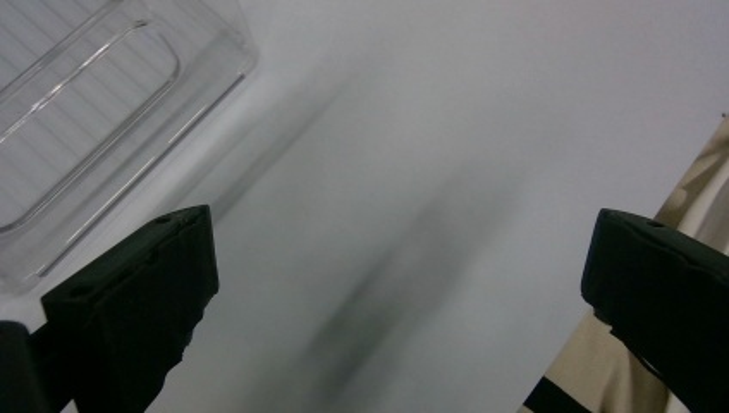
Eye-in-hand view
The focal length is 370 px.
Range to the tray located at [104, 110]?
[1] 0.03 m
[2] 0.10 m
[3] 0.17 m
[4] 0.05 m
[3] 0.17 m
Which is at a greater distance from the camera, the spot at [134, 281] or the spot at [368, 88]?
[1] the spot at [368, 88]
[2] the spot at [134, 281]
[1] the spot at [368, 88]
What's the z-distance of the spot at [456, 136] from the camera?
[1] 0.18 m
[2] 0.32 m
[1] 0.18 m
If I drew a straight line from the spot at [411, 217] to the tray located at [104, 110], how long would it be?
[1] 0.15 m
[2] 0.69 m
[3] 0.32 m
[1] 0.15 m
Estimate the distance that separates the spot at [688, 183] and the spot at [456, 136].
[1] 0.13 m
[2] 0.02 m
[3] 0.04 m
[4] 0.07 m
[1] 0.13 m
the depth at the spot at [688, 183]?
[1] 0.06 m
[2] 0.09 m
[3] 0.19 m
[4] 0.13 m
[3] 0.19 m
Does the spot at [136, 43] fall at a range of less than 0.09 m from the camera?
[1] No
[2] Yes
[1] No
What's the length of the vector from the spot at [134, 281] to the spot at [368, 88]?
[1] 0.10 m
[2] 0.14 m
[2] 0.14 m
